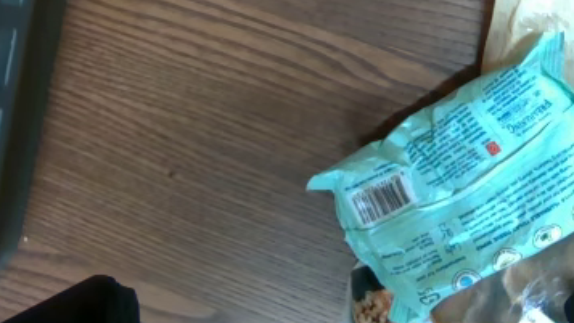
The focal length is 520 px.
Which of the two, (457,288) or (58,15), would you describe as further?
(58,15)

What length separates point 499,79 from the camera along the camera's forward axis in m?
0.197

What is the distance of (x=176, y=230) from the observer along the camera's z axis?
300mm

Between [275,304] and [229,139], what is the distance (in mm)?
93

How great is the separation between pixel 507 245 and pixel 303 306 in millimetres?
124

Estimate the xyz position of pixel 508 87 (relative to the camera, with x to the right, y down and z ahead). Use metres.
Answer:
(0.087, -0.029, 0.194)

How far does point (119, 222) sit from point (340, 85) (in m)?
0.145

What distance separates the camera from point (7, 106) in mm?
260

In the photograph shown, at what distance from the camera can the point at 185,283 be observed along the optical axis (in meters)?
0.306

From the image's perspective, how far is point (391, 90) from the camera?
0.824 feet

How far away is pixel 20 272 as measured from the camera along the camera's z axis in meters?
0.334

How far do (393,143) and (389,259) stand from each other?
5.0 centimetres

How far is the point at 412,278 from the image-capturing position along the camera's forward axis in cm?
22.2

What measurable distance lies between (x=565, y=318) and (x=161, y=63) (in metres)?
0.228

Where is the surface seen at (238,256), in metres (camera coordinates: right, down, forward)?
(-0.024, 0.050, 0.293)

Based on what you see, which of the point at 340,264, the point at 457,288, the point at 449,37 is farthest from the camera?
the point at 340,264

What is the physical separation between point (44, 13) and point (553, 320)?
10.97 inches

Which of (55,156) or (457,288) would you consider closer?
(457,288)

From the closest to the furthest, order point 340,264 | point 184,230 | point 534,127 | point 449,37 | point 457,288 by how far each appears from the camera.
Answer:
point 534,127
point 457,288
point 449,37
point 340,264
point 184,230

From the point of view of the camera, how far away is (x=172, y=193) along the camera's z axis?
11.67 inches

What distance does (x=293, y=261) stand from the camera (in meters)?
0.285

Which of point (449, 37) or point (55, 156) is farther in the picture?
point (55, 156)

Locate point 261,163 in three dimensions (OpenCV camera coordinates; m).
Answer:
(-0.012, 0.000, 0.278)
